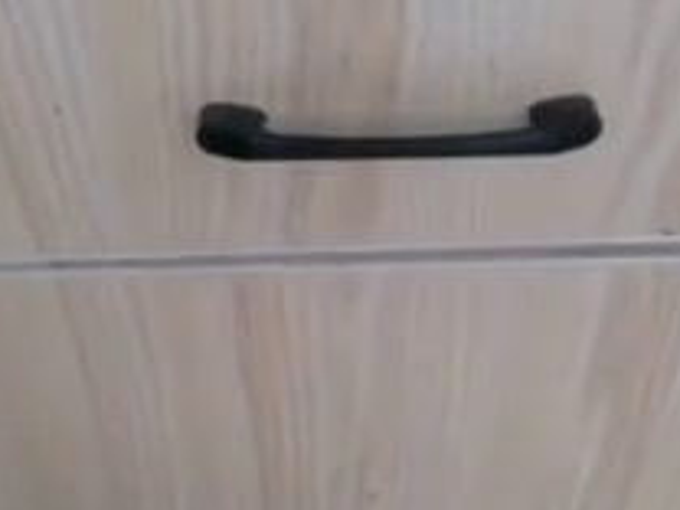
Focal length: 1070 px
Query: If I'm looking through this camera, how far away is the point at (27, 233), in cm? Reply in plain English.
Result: The point at (27, 233) lies at roughly 40 cm from the camera.
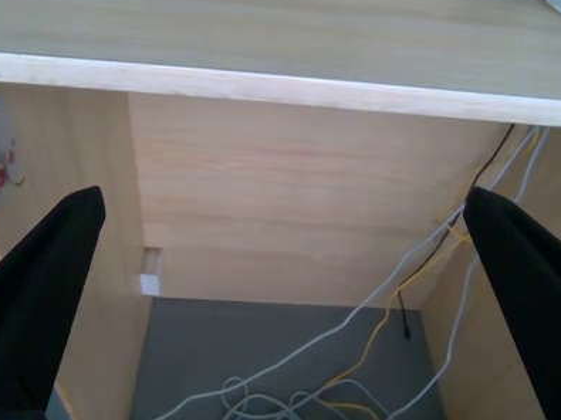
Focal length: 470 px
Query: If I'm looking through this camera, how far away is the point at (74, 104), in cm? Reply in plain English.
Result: The point at (74, 104) lies at roughly 55 cm from the camera.
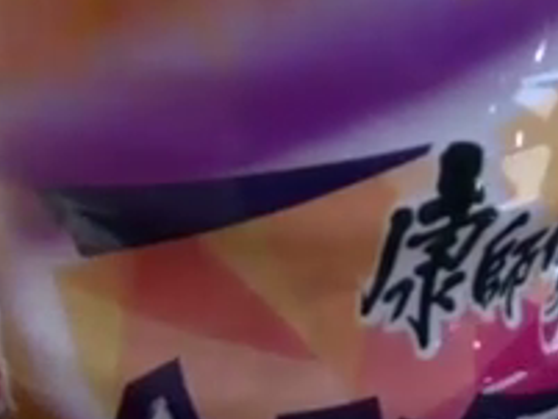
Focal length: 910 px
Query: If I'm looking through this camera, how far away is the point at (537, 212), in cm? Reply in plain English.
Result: The point at (537, 212) lies at roughly 7 cm from the camera.
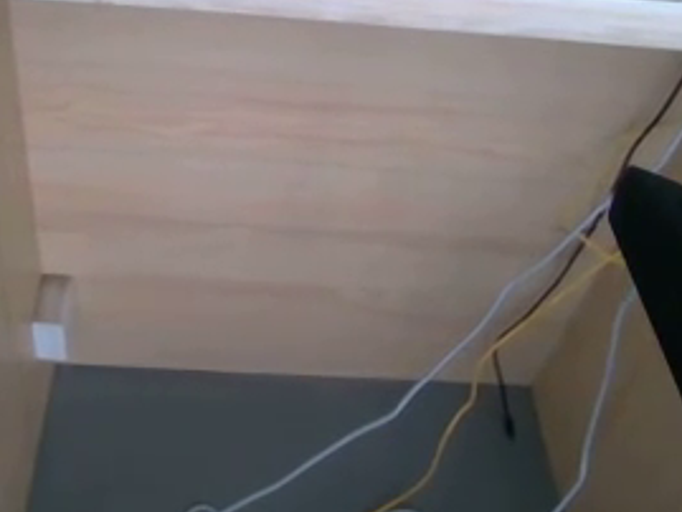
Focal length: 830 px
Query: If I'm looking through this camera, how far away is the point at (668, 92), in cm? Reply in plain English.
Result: The point at (668, 92) lies at roughly 93 cm from the camera.
